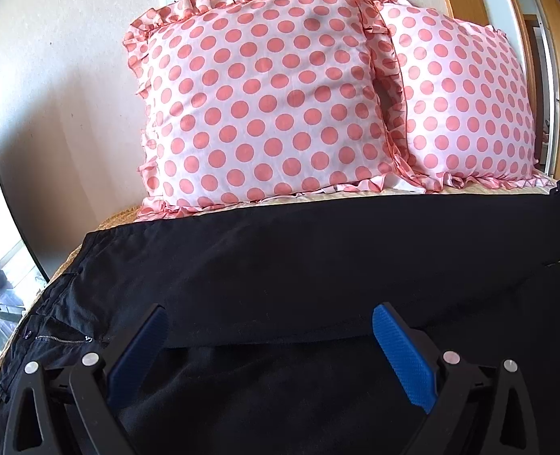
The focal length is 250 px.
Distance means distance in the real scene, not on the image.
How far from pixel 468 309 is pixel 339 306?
11.0cm

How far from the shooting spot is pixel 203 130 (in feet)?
1.167

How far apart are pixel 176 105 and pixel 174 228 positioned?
206 mm

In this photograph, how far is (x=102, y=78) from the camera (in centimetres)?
38.2

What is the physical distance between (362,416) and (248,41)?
47.2 cm

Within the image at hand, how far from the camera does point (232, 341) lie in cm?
15.8

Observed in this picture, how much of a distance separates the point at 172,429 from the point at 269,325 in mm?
99

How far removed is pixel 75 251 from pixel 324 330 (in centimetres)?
47.9

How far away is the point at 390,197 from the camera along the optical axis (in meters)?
0.274

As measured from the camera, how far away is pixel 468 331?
0.132 metres

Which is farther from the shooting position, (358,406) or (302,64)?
(302,64)

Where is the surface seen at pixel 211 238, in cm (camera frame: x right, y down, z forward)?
(-8.4, 1.3, 29.8)

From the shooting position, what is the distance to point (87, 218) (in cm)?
55.4

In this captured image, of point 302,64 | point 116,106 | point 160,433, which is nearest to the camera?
point 160,433

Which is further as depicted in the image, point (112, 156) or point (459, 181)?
point (112, 156)

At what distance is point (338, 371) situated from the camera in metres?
0.136

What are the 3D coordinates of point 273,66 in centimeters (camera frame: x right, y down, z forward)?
(-0.9, -25.4, 33.1)

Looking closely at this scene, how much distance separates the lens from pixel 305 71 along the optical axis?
1.095 feet

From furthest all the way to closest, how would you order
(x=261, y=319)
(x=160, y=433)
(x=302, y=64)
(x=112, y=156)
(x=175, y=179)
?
(x=112, y=156), (x=175, y=179), (x=302, y=64), (x=261, y=319), (x=160, y=433)

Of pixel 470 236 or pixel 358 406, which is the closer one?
pixel 358 406

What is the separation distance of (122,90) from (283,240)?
0.502 metres

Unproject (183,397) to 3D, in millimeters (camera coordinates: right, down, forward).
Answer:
(-61, 108, 123)

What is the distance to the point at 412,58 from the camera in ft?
1.067
